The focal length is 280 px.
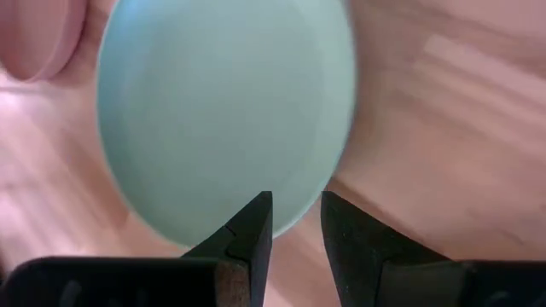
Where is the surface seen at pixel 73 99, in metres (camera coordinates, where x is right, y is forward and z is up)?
(-0.215, 0.292, 0.060)

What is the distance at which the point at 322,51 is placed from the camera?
0.512 feet

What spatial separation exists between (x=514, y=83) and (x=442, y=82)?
2.8 centimetres

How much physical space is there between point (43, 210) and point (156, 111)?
0.797 ft

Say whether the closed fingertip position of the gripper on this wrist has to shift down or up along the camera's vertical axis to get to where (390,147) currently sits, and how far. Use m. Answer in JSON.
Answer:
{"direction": "up", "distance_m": 0.023}

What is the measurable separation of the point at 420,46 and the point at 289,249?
139 mm

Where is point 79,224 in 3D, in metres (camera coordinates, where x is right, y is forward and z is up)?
(-0.212, 0.298, -0.075)

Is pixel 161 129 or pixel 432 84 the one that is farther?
pixel 161 129

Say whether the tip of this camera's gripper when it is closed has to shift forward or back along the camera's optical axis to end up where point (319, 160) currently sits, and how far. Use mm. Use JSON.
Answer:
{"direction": "forward", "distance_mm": 49}

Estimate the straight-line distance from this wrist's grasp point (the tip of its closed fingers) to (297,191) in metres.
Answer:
0.056

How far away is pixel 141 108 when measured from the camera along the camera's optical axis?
0.225m

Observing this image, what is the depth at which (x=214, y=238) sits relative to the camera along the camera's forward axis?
0.222ft

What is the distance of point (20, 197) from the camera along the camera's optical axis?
365 millimetres

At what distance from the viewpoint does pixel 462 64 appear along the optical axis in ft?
0.429

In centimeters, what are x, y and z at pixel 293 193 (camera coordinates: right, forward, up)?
(1.1, 16.6, -2.2)

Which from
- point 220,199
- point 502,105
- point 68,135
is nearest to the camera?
point 502,105

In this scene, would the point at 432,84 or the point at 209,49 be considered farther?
the point at 209,49

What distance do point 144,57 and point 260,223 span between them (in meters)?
0.200

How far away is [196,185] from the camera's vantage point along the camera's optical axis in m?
0.205

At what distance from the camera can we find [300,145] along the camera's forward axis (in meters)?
0.166

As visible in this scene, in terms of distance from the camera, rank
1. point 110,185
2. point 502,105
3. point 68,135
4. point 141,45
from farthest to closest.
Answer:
point 68,135 > point 110,185 > point 141,45 > point 502,105

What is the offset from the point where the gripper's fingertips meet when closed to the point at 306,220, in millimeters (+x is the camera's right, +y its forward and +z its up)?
(10, 63, -21)

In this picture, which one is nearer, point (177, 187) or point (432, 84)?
point (432, 84)

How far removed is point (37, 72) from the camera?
31.5cm

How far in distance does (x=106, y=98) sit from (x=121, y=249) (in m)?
0.144

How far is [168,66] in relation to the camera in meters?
0.214

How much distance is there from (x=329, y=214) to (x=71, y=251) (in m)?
0.342
